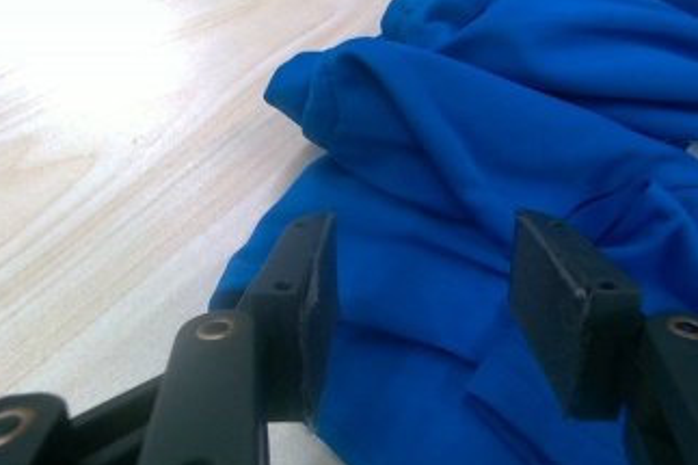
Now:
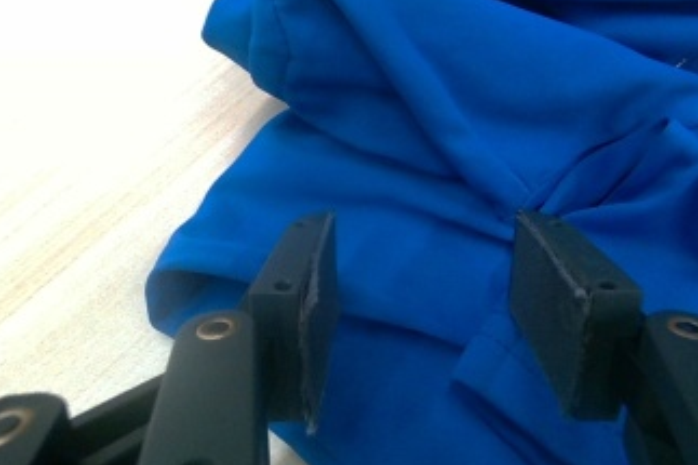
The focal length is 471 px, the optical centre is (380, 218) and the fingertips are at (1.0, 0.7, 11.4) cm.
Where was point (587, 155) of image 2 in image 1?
[582, 207]
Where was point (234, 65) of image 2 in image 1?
[284, 118]
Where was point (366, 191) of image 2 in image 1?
[395, 227]
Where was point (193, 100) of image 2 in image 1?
[244, 142]
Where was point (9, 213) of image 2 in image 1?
[88, 236]
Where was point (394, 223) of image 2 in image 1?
[419, 256]
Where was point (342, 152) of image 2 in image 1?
[373, 195]
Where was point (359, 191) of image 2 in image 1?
[390, 227]
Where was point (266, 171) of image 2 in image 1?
[307, 207]
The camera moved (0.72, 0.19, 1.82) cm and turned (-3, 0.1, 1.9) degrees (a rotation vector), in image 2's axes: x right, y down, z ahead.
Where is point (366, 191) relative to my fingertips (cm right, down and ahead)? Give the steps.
Same point in image 1: (395, 227)
Lens distortion: small
Corrected for the turn = (395, 227) rotated by (3, -0.1, -1.9) degrees = (394, 202)
Disparity in x = 394 − 366 = 28 px
Pixels from centre = 394 − 380 = 14 px
Depth = (focal length × move right − pixels from centre × move ahead) / disparity = (471 × 0.72 − 14 × 1.82) / 28 = (339.12 − 25.48) / 28 = 313.64 / 28 = 11.2 cm
Right of the camera = (x − centre x) × depth / focal length = (366 − 380) × 11.2 / 471 = -0.3 cm
Down from the camera = (y − centre y) × depth / focal length = (191 − 218) × 11.2 / 471 = -0.6 cm
Offset = (right, down, depth) − fingertips = (-0.3, -0.6, 11.2) − (1.0, 0.7, 11.4) = (-1.3, -1.3, -0.2) cm
Would closing now pinch that exact spot? maybe
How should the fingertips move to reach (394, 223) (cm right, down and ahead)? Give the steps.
Same point in image 1: (419, 256)
Lens distortion: small
Corrected for the turn = (419, 256) rotated by (3, -0.1, -1.9) degrees = (419, 230)
Disparity in x = 419 − 394 = 25 px
Pixels from centre = 419 − 380 = 39 px
Depth = (focal length × move right − pixels from centre × move ahead) / disparity = (471 × 0.72 − 39 × 1.82) / 25 = (339.12 − 70.98) / 25 = 268.14 / 25 = 10.7 cm
Right of the camera = (x − centre x) × depth / focal length = (394 − 380) × 10.7 / 471 = 0.3 cm
Down from the camera = (y − centre y) × depth / focal length = (223 − 218) × 10.7 / 471 = 0.1 cm
Offset = (right, down, depth) − fingertips = (0.3, 0.1, 10.7) − (1.0, 0.7, 11.4) = (-0.7, -0.6, -0.7) cm
Would closing now pinch that exact spot? yes
